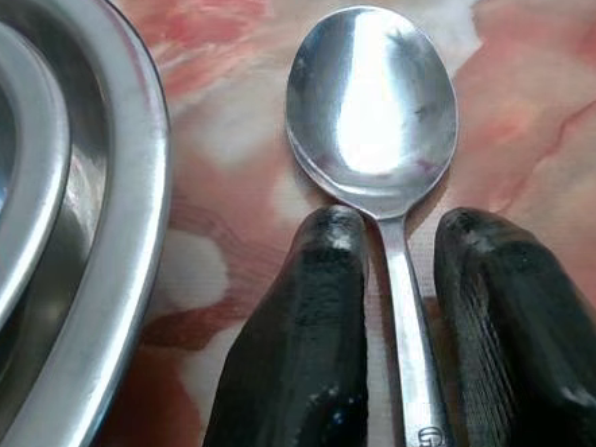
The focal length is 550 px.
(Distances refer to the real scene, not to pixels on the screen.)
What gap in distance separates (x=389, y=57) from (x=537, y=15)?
2.95 inches

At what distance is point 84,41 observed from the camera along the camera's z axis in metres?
0.106

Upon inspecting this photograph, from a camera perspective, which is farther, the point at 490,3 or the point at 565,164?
the point at 490,3

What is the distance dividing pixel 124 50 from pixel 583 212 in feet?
0.336

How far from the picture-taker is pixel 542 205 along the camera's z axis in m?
0.123

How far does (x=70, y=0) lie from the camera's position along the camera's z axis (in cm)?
11.4

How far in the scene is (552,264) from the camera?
0.068 m

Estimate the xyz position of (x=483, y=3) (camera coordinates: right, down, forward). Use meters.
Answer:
(0.059, -0.071, 0.173)

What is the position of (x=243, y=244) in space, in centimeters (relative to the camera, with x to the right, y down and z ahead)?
(-1.2, 0.5, 12.0)

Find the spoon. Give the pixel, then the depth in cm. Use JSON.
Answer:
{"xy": [378, 105], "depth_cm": 12.2}

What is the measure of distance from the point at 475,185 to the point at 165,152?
0.252 ft

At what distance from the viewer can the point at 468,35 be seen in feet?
0.543

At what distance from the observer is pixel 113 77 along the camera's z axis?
9.7 cm

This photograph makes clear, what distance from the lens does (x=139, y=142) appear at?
0.087 m

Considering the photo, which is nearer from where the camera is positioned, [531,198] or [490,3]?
[531,198]

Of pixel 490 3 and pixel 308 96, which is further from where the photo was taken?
pixel 490 3

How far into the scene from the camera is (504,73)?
15.4cm

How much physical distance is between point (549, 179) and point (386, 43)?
1.98 inches
